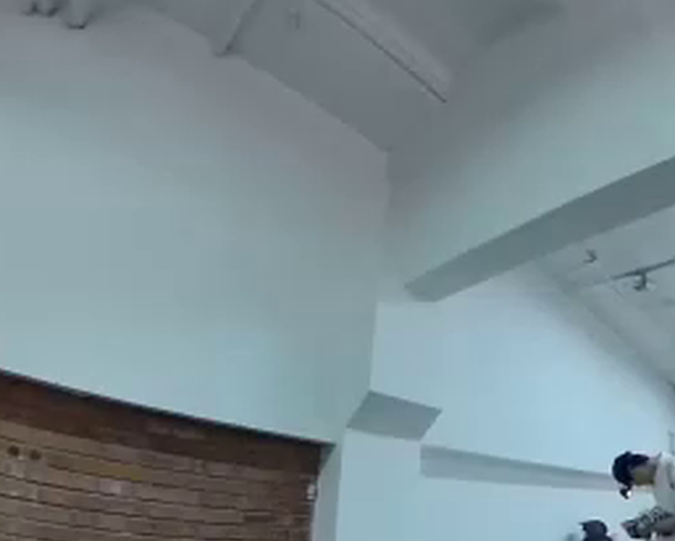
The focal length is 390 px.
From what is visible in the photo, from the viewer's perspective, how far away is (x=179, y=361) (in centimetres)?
138.5

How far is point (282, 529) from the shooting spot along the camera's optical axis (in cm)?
140.2

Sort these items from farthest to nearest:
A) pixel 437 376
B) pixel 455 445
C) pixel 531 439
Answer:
pixel 531 439 > pixel 455 445 > pixel 437 376

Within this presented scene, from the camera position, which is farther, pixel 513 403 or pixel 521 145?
pixel 513 403

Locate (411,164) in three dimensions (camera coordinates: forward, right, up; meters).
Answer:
(2.139, 0.368, 0.573)

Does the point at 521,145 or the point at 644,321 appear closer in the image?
the point at 521,145

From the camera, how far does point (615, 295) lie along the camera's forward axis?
2957 mm

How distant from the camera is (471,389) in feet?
6.711

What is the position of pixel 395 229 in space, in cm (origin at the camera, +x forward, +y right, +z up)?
(201.3, 27.9, 20.6)

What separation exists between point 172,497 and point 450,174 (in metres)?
1.711

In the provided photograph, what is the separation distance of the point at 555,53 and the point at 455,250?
3.157 ft

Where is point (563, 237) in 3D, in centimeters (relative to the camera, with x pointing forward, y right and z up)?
(126.0, 77.0, 14.9)

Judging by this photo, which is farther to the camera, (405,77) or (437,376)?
(405,77)

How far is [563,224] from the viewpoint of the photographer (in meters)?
1.208

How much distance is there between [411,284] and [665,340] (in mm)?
3671

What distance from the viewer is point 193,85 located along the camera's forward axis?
183.8 cm

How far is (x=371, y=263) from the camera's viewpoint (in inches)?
78.42

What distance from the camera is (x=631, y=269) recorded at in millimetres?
2635

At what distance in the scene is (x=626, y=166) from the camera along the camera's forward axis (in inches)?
38.71

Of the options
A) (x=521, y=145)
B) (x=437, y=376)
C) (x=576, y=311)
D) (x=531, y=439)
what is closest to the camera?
(x=521, y=145)

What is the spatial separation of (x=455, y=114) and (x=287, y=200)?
92.0 centimetres

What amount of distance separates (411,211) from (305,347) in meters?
0.824

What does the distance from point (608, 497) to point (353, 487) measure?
2785 mm
